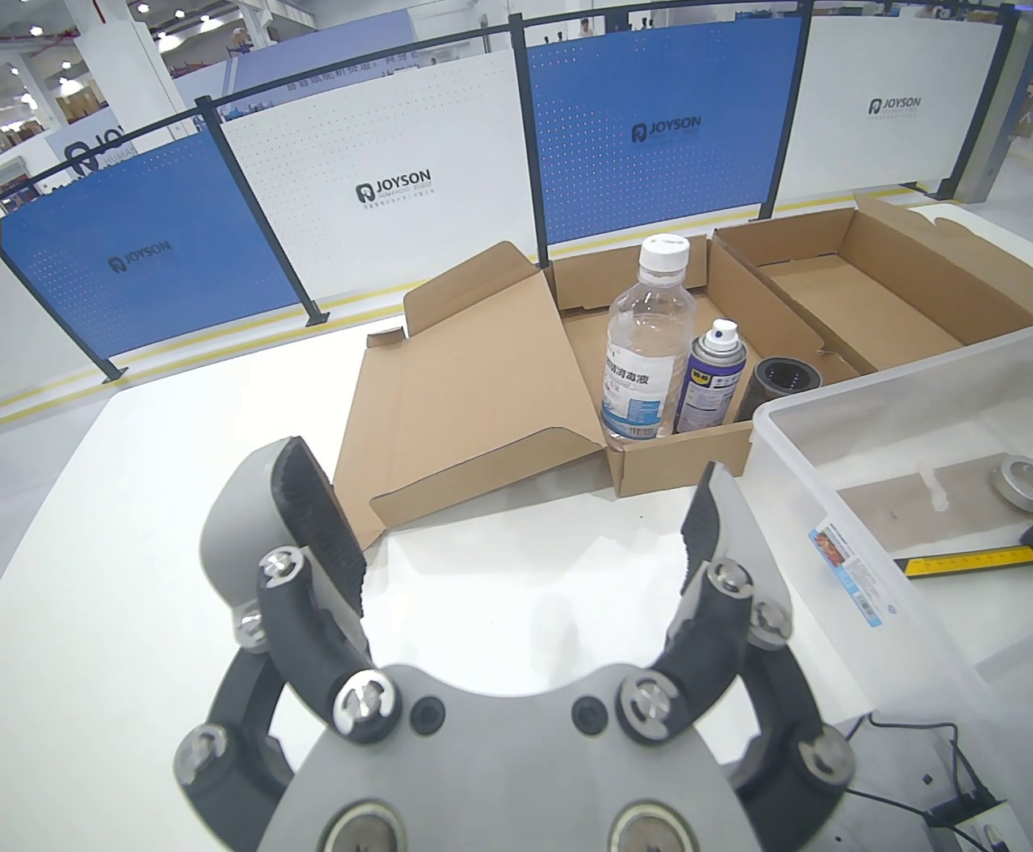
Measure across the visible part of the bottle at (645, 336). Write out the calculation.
Real size ≈ 6.1 cm
Edges: (607, 333), (692, 341)
Size in pixels = √((692 - 607)² + (341 - 333)²) = 85 px
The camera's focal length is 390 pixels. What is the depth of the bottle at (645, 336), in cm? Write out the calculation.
Depth = focal length · real size / size in pixels = 390 · 6.1 / 85 = 28.0 cm
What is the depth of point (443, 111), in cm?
183.0
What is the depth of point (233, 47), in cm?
202.5
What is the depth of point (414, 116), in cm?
182.7
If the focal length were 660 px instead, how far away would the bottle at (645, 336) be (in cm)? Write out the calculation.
Depth = focal length · real size / size in pixels = 660 · 6.1 / 85 = 47.4 cm
